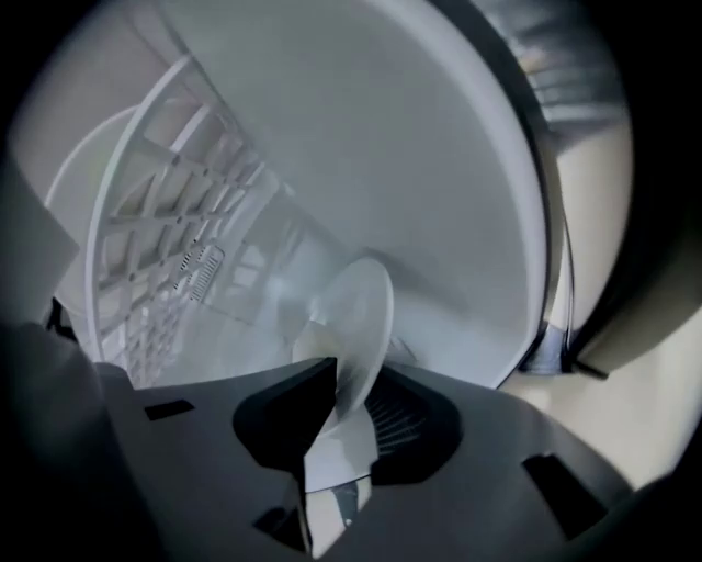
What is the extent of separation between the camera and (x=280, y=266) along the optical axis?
0.687 feet

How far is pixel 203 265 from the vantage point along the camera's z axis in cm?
17.6

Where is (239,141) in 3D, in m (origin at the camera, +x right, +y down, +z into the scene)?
(-0.117, -0.148, 0.125)

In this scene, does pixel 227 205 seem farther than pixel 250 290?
No

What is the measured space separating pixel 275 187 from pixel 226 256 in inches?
4.24

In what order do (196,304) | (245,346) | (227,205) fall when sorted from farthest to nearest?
(245,346) → (196,304) → (227,205)

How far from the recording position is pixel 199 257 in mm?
171

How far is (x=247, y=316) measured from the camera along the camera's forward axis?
219mm

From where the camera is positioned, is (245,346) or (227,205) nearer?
(227,205)

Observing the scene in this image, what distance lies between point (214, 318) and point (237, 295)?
0.059m

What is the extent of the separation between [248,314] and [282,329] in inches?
2.22

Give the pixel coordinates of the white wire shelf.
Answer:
(166,220)

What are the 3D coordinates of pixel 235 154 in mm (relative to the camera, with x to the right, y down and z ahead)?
(-130, -142, 138)

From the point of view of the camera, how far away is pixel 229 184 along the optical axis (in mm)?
153

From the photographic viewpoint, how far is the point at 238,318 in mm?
217

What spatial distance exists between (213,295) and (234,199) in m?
0.135

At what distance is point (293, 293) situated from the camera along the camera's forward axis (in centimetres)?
22.7

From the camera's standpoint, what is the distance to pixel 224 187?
5.99 inches

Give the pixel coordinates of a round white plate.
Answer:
(362, 313)
